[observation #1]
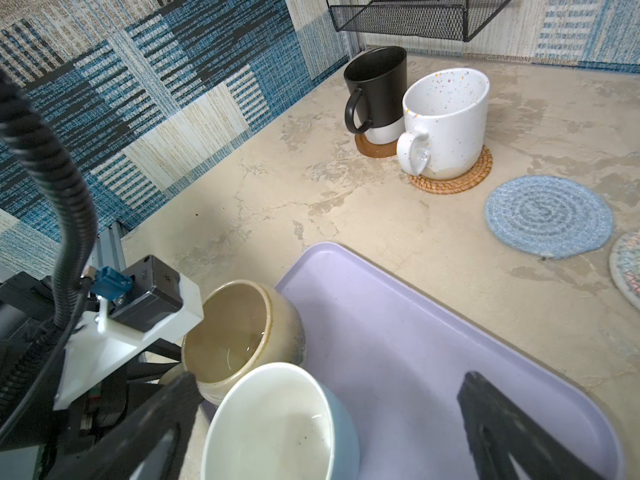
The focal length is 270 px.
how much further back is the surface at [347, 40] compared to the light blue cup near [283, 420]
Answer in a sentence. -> How much farther the surface at [347, 40] is than the light blue cup near [283, 420] from the camera: 19.7 inches.
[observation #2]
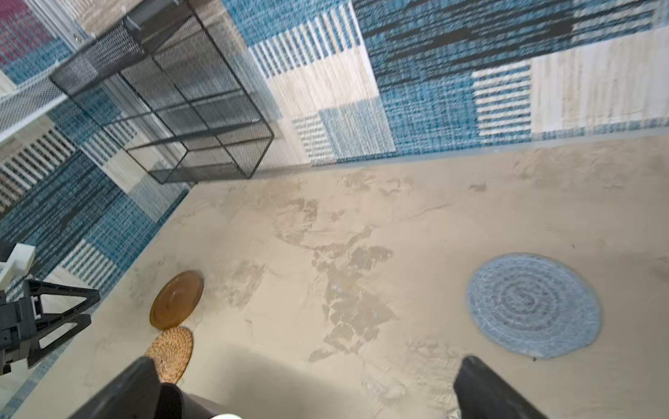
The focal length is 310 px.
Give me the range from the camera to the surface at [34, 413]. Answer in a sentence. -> The range from the camera to the surface at [34, 413] is 19.9 inches.
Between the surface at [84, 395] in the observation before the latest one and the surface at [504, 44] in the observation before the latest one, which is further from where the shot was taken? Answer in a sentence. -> Measured from the camera, the farther of the surface at [504, 44] in the observation before the latest one and the surface at [84, 395] in the observation before the latest one is the surface at [504, 44] in the observation before the latest one.
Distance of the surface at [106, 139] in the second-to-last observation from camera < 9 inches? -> No
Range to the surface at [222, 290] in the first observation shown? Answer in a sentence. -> The estimated depth of the surface at [222, 290] in the first observation shown from the camera is 9.8 inches.
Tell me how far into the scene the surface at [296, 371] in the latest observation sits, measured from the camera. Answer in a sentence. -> The camera is separated from the surface at [296, 371] in the latest observation by 14.9 inches.
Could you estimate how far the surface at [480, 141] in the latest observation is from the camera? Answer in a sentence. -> The camera is separated from the surface at [480, 141] in the latest observation by 20.9 inches.
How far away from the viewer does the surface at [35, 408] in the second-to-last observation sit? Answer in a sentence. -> The range from the camera to the surface at [35, 408] in the second-to-last observation is 6.3 inches.
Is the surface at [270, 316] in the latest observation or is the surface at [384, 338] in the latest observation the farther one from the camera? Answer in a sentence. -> Of the two, the surface at [270, 316] in the latest observation and the surface at [384, 338] in the latest observation, the farther is the surface at [270, 316] in the latest observation.
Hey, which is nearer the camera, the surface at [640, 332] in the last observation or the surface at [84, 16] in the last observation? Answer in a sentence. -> Depth-wise, of the surface at [640, 332] in the last observation and the surface at [84, 16] in the last observation, the nearer is the surface at [640, 332] in the last observation.
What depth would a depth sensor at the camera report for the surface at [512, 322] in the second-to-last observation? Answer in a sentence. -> The scene depth at the surface at [512, 322] in the second-to-last observation is 9.4 inches.
